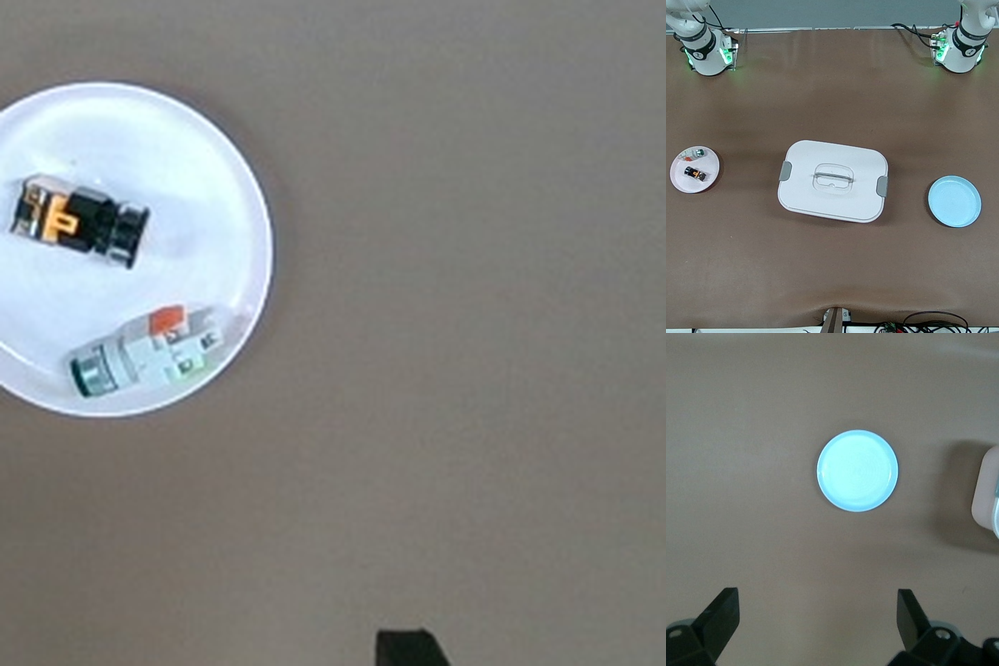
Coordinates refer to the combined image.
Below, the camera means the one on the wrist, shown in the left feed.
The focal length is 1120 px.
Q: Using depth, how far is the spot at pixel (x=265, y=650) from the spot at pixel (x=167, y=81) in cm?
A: 34.6 cm
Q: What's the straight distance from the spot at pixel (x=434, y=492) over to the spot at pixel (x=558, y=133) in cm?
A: 21.5 cm
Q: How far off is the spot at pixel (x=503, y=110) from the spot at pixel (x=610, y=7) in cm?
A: 7.4 cm
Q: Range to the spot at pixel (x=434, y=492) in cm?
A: 67.3 cm
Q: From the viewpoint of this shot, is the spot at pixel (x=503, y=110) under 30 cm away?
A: no
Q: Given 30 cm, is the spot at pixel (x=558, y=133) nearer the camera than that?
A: no
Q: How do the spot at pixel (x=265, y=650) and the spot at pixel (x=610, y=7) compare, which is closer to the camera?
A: the spot at pixel (x=610, y=7)
